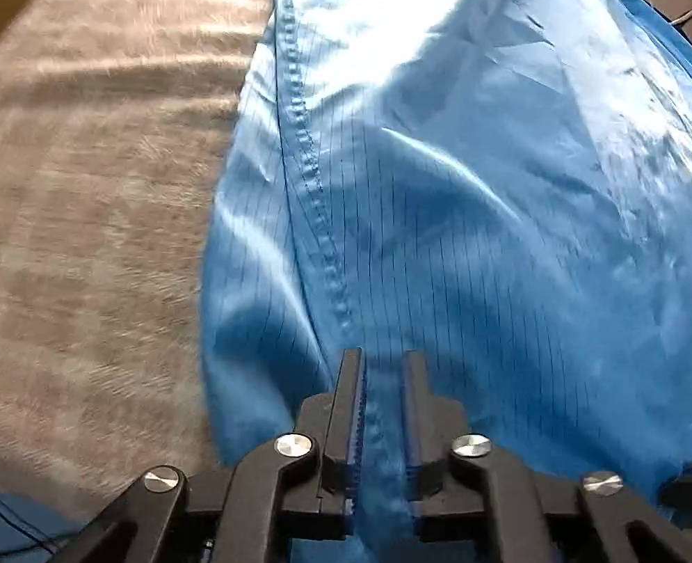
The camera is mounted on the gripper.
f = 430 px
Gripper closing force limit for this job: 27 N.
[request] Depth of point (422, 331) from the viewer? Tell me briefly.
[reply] 168mm or so.
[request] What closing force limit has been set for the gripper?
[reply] The gripper's closing force limit is 27 N.
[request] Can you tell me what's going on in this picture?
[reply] A dark two-fingered gripper is held open over a shiny, striped piece of cloth, with a brownish checked fabric surface to the left.
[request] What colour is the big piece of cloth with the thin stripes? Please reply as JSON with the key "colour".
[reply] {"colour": "blue"}
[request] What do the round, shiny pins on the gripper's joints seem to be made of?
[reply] Silvery metal
